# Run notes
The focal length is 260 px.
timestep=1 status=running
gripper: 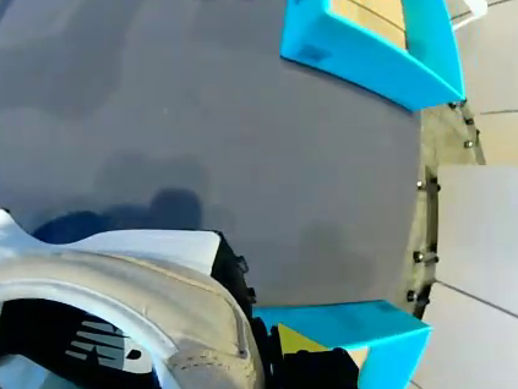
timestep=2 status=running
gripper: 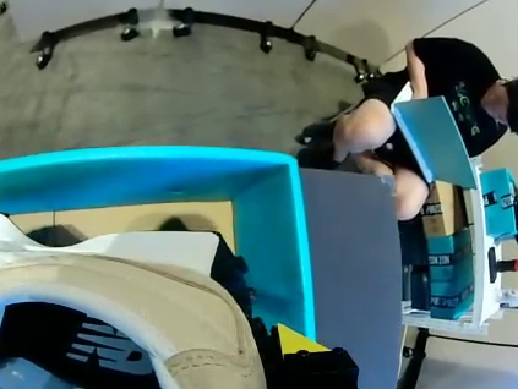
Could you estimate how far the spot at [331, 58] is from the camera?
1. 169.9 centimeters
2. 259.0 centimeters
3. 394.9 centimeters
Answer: 1
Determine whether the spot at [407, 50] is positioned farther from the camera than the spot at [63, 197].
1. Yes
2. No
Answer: 1
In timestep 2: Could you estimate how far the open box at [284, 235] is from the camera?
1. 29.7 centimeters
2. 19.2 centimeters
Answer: 2
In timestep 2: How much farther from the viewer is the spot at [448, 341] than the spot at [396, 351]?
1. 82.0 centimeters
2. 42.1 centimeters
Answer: 1
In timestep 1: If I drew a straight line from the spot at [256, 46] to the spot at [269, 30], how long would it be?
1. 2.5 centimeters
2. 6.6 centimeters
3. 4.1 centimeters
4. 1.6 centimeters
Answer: 3
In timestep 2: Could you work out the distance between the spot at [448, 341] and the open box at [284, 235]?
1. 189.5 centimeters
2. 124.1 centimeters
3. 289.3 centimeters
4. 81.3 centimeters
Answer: 1
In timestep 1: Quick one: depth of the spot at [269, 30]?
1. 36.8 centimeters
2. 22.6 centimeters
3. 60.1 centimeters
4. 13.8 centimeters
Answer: 1
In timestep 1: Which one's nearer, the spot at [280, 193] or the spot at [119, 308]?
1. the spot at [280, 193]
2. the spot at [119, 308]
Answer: 2
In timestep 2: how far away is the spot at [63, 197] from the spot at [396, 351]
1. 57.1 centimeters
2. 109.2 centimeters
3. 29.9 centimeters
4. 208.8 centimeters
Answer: 1
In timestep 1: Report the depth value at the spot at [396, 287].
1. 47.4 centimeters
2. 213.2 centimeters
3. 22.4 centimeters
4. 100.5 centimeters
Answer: 1
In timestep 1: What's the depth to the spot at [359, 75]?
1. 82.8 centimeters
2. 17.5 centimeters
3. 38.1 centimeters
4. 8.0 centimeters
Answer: 3
